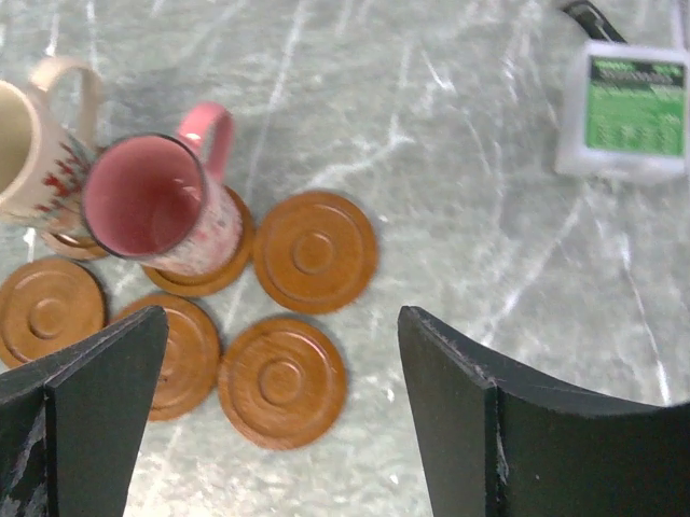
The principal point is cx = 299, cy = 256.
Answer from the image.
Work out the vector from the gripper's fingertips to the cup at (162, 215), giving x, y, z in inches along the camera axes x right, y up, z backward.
-4.5, 2.1, -10.2
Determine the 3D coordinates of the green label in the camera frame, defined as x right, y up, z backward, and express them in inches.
10.8, 4.9, -14.8
